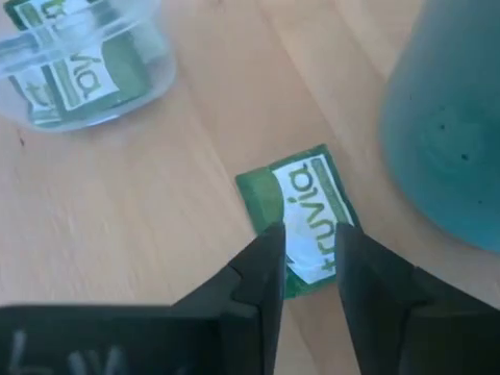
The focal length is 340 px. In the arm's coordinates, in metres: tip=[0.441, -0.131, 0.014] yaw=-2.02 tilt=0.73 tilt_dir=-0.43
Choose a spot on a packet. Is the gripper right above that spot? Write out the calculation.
Packet: pixel (308, 259)
Going straight down, the gripper lands at: (305, 253)
Offset right in the picture ≈ 0.001 m
Offset up in the picture ≈ -0.002 m
Picture right, in the arm's axes = (cos(yaw), sin(yaw)) = (cos(-2.02), sin(-2.02)) = (-0.434, -0.901)
Picture up, in the arm's axes = (-sin(yaw), cos(yaw)) = (0.901, -0.434)
Move = offset right × picture right + offset up × picture up = 0.001 × (-0.434, -0.901) + (-0.002) × (0.901, -0.434) = (-0.002, 0.000) m
New position = tip + move = (0.441, -0.131) + (-0.002, 0.000) = (0.439, -0.131) m
Distance to move = √((-0.002)² + 0.000²) = 0.002 m
Lined up (within 0.02 m)? 0.002 < 0.02, so yes
